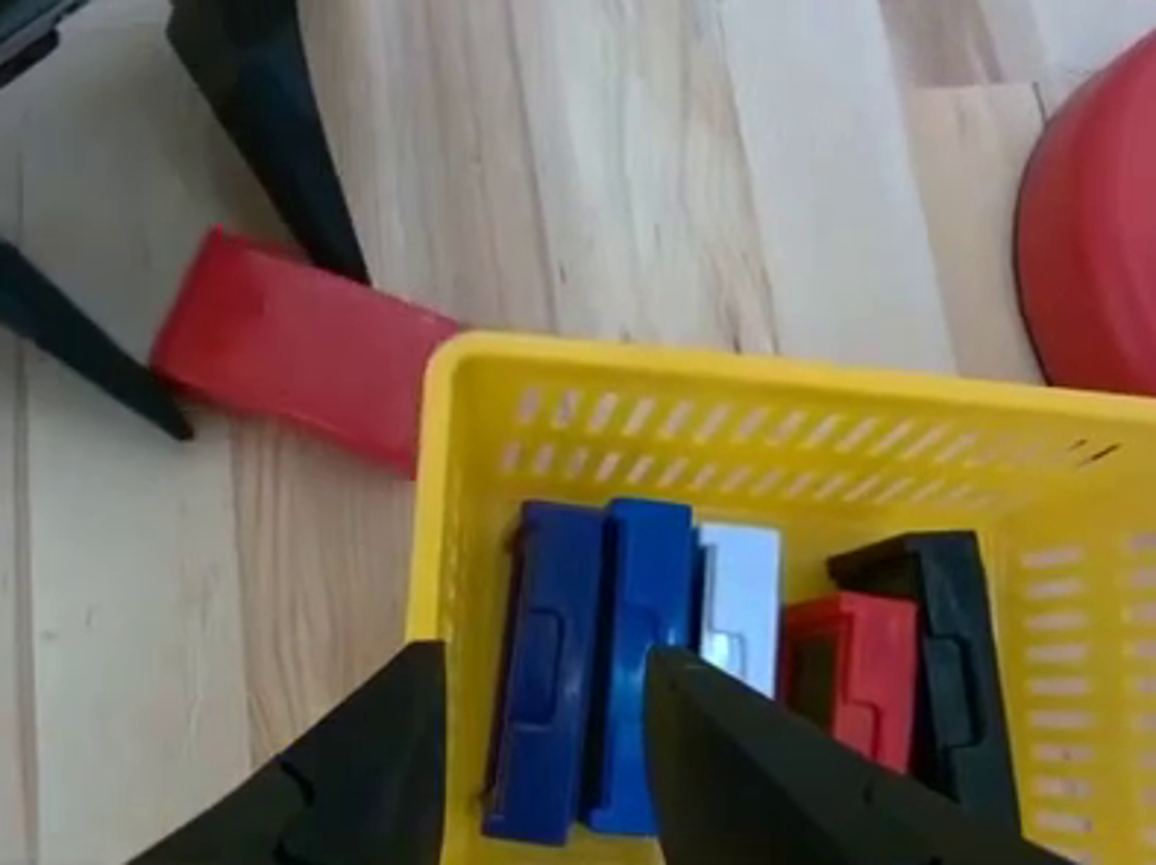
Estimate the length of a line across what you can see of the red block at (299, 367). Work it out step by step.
Physical size ≈ 3.3 cm
Edge pixels: (281, 417), (333, 277)
Size in pixels = sqrt((333 - 281)^2 + (417 - 277)^2) = 149 px
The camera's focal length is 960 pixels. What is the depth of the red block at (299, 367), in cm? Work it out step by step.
Depth = focal length * physical size / size in pixels = 960 * 3.3 / 149 = 21.3 cm
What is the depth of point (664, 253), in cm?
23.1
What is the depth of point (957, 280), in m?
0.237
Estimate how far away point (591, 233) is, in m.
0.231
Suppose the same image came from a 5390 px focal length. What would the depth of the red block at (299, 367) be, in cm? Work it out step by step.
Depth = focal length * physical size / size in pixels = 5390 * 3.3 / 149 = 119.4 cm
